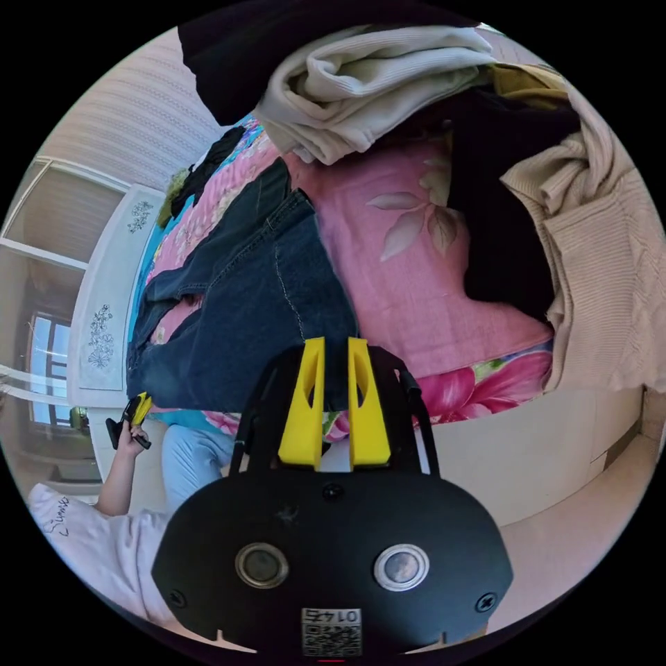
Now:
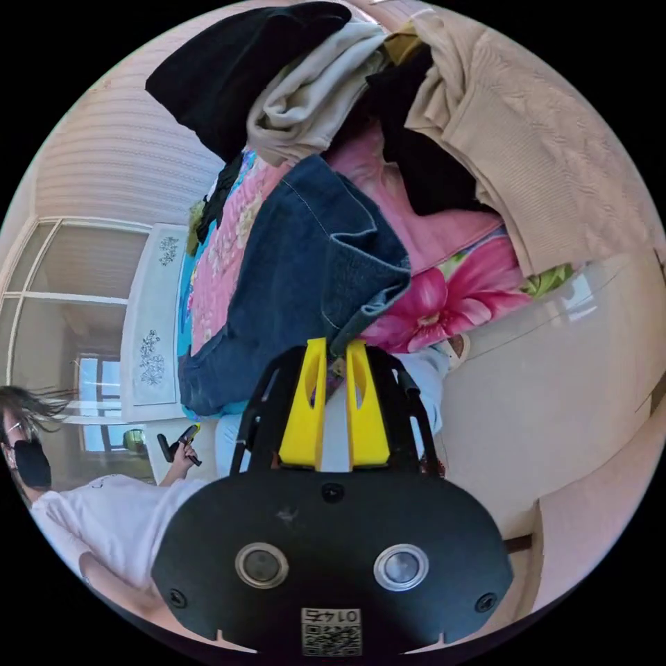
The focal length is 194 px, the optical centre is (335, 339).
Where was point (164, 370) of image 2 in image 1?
[112, 352]
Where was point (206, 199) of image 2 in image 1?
[191, 169]
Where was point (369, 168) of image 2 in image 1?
[413, 201]
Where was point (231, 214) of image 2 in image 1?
[211, 195]
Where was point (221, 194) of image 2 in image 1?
[208, 168]
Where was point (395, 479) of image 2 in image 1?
on the gripper
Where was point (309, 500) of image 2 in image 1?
on the gripper
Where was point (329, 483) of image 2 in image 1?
on the gripper
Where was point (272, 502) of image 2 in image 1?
on the gripper
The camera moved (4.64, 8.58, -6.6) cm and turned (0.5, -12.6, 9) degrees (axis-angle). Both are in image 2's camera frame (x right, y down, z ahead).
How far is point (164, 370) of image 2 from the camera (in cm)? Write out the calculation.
Match in image 1: (112, 352)
Lens distortion: too large to triangulate
Depth by eye ≈ 119.2 cm
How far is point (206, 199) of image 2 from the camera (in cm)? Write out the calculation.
Match in image 1: (191, 169)
Lens distortion: too large to triangulate
Depth by eye ≈ 112.5 cm
